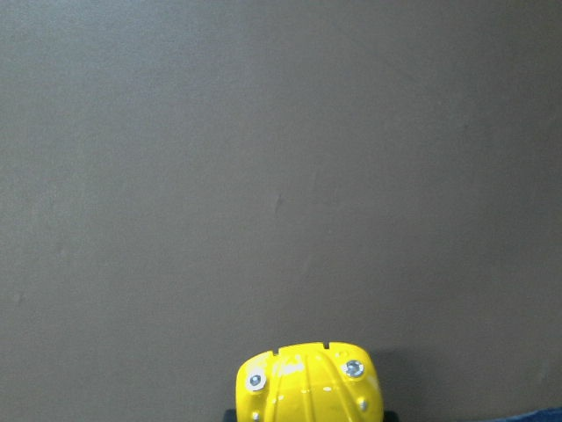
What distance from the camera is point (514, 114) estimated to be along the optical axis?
0.18 m

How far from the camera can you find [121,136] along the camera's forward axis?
19.4 centimetres

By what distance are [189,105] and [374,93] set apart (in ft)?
0.29

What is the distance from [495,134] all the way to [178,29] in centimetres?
15.8

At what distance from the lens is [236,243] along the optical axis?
184mm

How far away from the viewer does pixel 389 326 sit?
175 millimetres

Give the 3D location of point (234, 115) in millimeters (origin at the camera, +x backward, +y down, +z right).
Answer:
(-192, -46, -22)

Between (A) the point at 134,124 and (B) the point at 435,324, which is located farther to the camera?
(A) the point at 134,124

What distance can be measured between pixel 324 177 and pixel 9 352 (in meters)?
0.16

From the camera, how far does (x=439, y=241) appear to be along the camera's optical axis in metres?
0.18

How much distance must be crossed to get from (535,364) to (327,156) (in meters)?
0.12

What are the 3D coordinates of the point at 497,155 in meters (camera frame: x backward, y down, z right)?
(-0.182, -0.026, 0.096)

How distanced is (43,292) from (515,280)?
0.686 ft

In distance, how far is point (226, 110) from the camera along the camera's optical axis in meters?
0.19

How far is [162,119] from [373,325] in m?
0.14

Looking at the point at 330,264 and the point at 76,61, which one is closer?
the point at 330,264

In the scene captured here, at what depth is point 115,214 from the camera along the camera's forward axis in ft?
0.62

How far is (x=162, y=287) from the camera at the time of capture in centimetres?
18.3

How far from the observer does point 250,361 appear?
0.456ft

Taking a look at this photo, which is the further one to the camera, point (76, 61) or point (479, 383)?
point (76, 61)

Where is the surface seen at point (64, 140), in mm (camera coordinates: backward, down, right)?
(-196, -35, -104)
